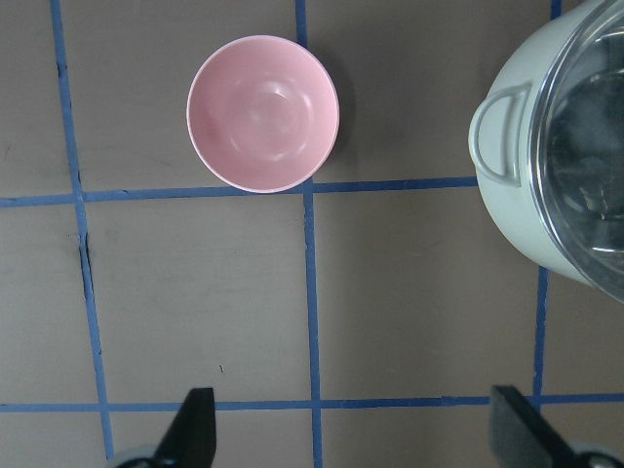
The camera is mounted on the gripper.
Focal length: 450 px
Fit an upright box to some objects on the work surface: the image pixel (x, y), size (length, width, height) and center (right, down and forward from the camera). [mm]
- pink bowl: [262, 113]; [130, 130, 52]; [-42, -108, 423] mm

